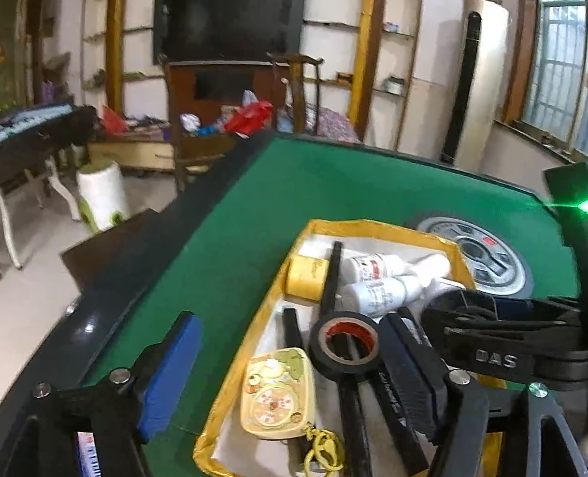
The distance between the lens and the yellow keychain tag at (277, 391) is 0.17 metres.
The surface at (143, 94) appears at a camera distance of 2.21 metres.
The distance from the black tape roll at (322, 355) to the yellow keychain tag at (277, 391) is 0.04 metres.
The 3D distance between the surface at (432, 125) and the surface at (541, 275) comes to 2.12 metres.
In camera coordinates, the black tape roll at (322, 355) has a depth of 0.20 metres.
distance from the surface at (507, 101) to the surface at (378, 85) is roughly 1.01 metres
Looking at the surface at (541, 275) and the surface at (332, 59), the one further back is the surface at (332, 59).
